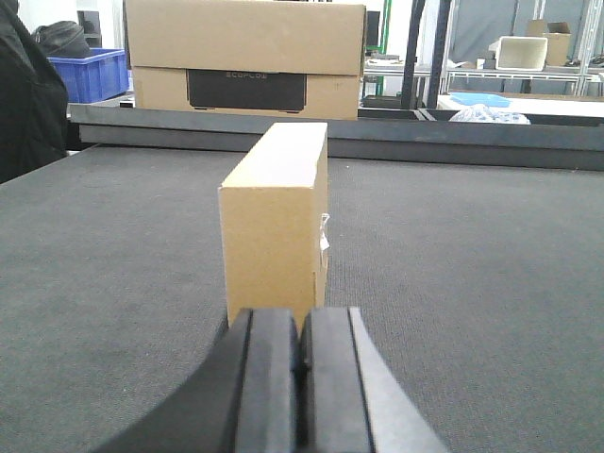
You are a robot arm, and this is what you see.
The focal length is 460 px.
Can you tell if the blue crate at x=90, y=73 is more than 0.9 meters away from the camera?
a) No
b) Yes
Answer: b) Yes
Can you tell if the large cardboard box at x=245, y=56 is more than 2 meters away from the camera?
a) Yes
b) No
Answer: b) No
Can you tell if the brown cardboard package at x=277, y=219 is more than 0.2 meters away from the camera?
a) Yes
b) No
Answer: a) Yes
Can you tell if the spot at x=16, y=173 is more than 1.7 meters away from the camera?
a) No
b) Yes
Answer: a) No
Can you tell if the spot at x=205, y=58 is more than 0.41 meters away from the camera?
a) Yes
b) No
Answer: a) Yes
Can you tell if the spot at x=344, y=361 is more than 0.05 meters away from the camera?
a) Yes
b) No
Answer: a) Yes
